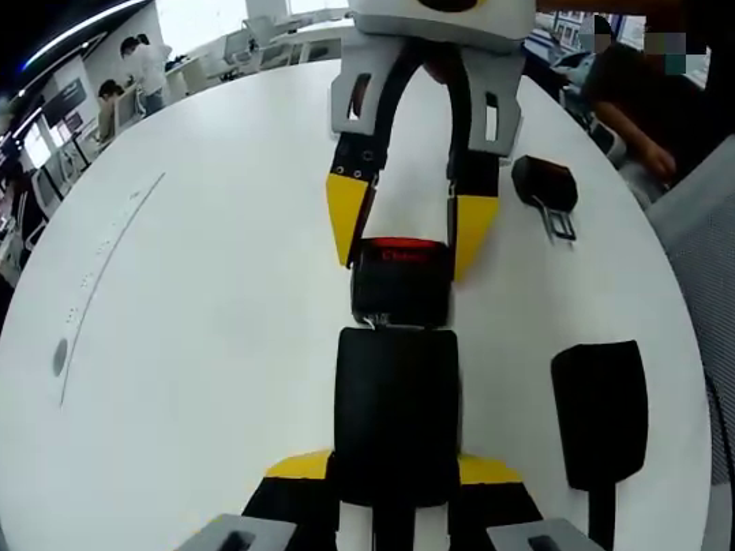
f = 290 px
Tell me how far it is between the surface at <484, 368> and the surface at <419, 81>.

About 42.9cm

So how far away from us is the surface at <419, 81> in this picture?

About 37.4cm

Please compare the surface at <341, 389> and the surface at <314, 132> and say which is nearer to the camera.

The surface at <341, 389>

